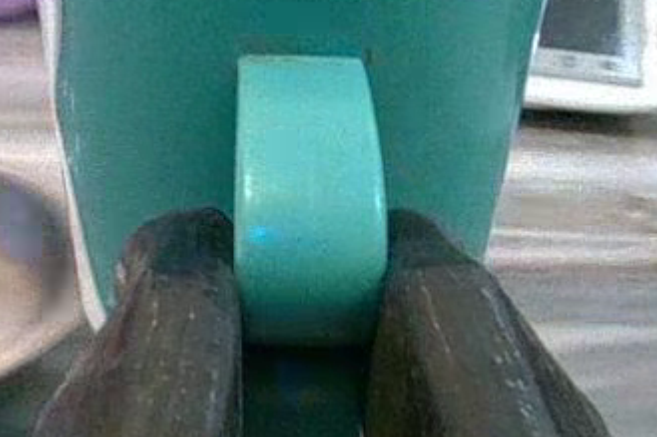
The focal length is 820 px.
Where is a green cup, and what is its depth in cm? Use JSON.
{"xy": [284, 76], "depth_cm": 9.2}
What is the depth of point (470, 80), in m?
0.106
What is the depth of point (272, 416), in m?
0.088
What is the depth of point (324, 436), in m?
0.088
